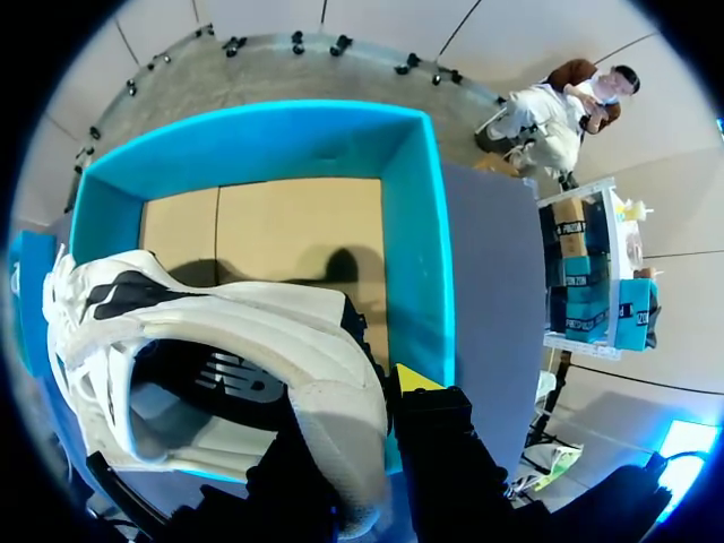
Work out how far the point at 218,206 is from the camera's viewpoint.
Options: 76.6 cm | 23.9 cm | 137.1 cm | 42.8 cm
23.9 cm
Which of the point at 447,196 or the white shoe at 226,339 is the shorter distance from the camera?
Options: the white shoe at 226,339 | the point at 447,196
the white shoe at 226,339
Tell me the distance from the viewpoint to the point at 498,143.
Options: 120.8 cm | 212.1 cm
120.8 cm
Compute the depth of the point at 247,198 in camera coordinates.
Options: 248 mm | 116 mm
248 mm
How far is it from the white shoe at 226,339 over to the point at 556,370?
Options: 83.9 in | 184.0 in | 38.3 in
83.9 in
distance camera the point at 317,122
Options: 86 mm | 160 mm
160 mm
